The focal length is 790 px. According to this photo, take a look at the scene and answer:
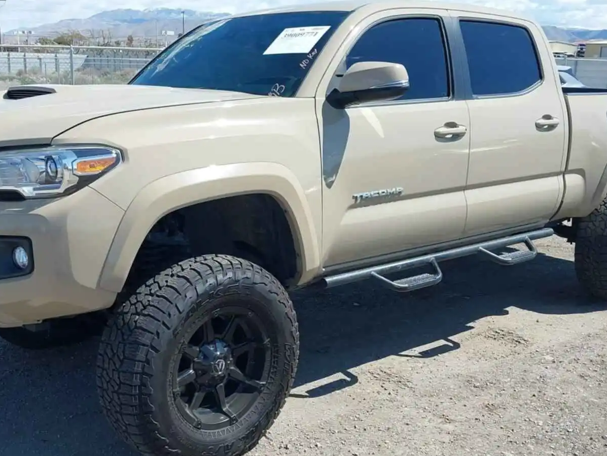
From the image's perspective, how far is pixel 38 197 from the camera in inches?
119

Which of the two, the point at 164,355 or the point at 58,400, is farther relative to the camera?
the point at 58,400

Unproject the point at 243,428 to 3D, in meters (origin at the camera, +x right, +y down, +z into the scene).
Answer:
(-0.27, 0.89, 3.53)

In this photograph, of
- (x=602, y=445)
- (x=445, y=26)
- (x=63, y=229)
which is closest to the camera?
(x=63, y=229)

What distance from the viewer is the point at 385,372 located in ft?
15.1

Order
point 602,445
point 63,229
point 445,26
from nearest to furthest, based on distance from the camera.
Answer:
point 63,229 → point 602,445 → point 445,26

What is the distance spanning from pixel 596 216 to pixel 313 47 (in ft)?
8.73

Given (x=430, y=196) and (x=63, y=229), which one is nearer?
(x=63, y=229)

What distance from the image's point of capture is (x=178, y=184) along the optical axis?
3.24m

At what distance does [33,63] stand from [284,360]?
21.9 metres

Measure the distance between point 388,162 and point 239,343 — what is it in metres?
1.23

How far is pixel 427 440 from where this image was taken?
3.81m

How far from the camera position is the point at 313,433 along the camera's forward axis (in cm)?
385

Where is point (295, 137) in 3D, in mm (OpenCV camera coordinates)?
(-39, -420, 3717)

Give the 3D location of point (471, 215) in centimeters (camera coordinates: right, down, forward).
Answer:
(98, -8, 471)

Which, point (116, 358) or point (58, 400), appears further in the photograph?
point (58, 400)

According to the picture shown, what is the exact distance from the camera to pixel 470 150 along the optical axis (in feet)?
15.2

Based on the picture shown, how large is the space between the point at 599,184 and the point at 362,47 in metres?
2.25

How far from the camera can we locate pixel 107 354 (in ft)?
10.6

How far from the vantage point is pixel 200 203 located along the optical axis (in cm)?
360

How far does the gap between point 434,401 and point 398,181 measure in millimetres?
1183

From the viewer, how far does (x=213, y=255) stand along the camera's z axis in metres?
3.51

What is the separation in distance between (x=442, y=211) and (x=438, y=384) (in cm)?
97
